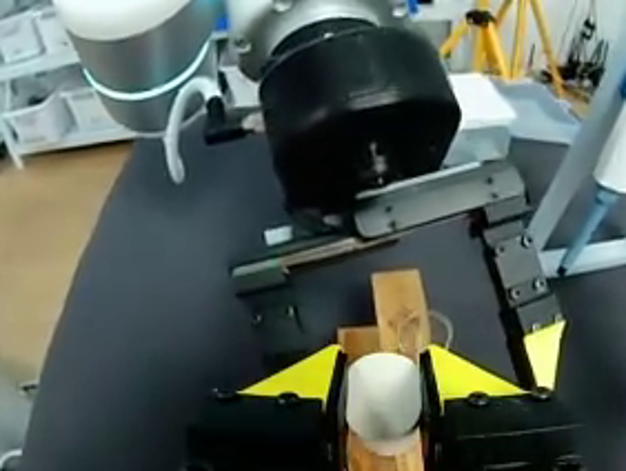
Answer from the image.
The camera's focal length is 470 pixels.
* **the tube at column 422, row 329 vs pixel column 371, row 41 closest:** pixel column 371, row 41
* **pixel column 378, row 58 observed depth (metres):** 0.141
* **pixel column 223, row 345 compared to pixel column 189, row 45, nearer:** pixel column 189, row 45
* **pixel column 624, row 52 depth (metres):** 0.261
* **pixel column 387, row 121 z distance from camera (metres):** 0.146
